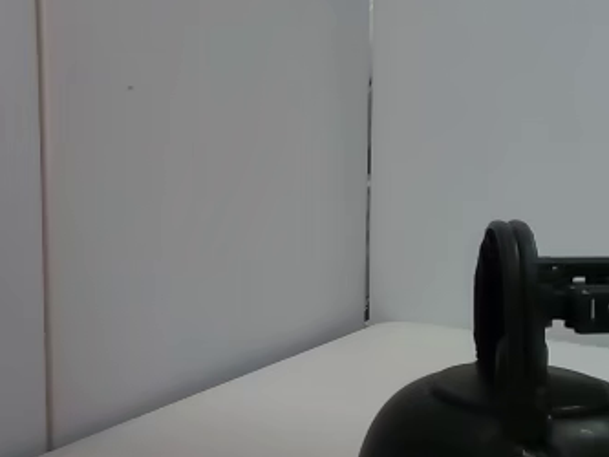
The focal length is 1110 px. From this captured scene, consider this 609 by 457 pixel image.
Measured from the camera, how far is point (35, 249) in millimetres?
634

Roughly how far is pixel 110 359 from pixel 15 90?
0.605ft

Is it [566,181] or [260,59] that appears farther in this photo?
[566,181]

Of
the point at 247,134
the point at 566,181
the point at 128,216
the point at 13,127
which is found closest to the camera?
the point at 13,127

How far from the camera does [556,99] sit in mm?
903

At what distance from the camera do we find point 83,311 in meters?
0.673

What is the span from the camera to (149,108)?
2.337 feet

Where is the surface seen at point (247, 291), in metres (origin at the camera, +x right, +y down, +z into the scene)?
(-0.042, 0.047, 0.829)

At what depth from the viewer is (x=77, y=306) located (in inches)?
26.28

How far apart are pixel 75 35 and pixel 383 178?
0.399m

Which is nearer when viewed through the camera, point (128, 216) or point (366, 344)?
point (128, 216)

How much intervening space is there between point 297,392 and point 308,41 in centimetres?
28.0

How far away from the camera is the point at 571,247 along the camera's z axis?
915 millimetres

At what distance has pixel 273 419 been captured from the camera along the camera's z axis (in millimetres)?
714

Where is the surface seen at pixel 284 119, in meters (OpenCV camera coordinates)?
(-0.015, -0.084, 0.854)

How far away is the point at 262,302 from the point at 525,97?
0.907 ft

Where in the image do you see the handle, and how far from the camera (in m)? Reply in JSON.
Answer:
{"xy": [509, 313], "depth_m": 0.425}

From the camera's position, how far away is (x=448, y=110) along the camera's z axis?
0.948 meters
